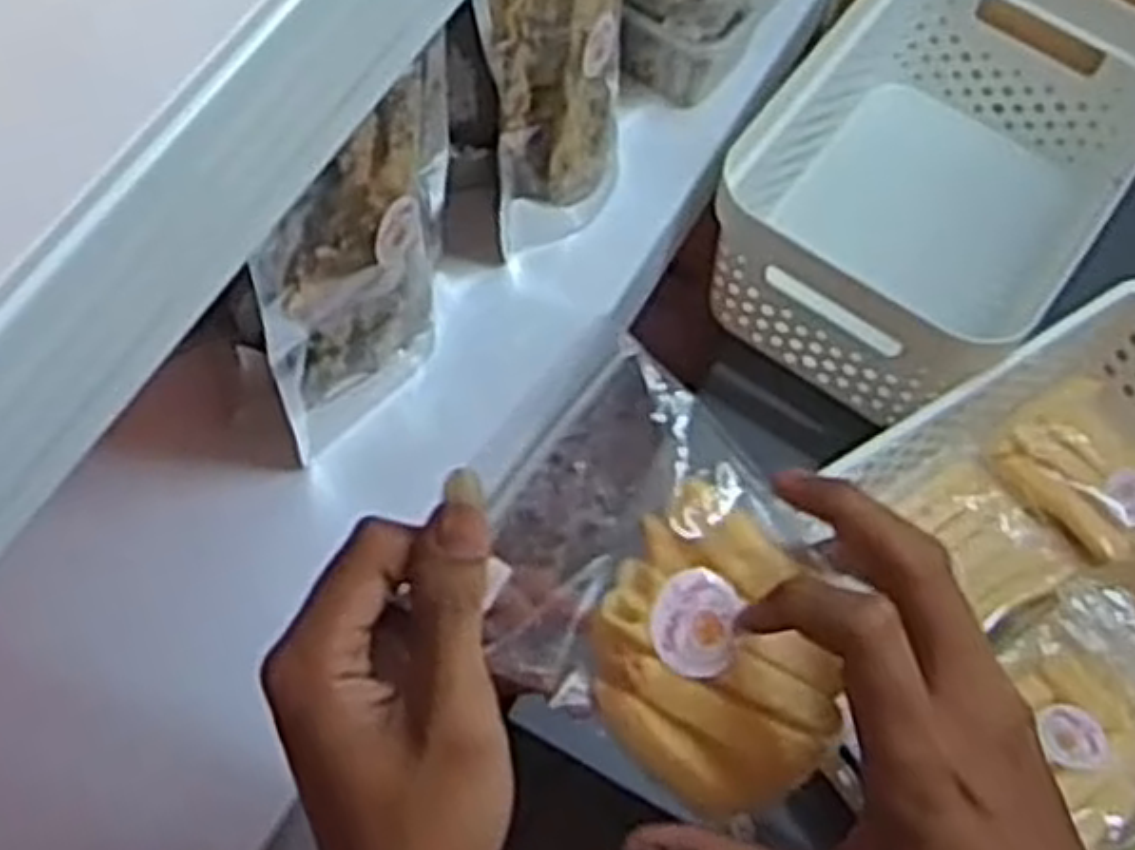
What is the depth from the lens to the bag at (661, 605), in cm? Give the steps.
Edges: (513, 473), (838, 744)
Physical size parallel to the image plane: about 12.4 cm
Size in the image = sqrt((838 - 513)^2 + (744 - 473)^2) = 423 px
Focal length: about 1380 px
Depth = focal length * physical size / size in the image = 1380 * 12.4 / 423 = 40.5 cm
